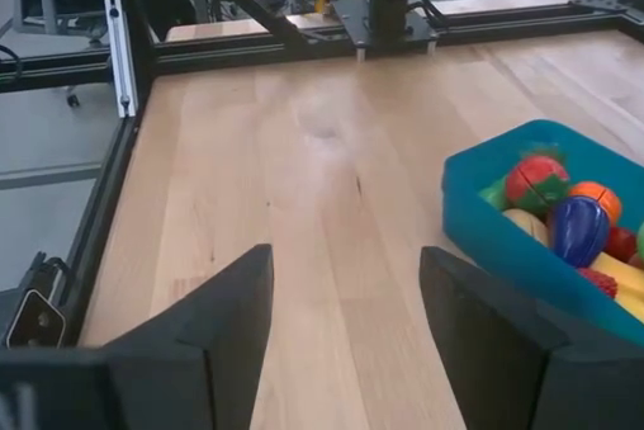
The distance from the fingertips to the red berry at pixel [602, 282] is 8.9 inches.
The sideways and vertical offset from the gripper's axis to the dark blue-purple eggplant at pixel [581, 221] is 6.8 inches right and 2.2 inches down.
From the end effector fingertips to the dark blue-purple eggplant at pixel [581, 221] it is 9.5 inches.
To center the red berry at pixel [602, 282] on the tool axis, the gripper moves 6.7 inches right and 3.2 inches down.
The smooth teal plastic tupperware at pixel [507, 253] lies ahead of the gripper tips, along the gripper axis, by 6.6 inches.
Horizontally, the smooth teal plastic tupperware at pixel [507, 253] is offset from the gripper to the right.
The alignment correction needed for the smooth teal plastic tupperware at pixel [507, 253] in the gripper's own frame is 5.0 inches right and 3.3 inches down.
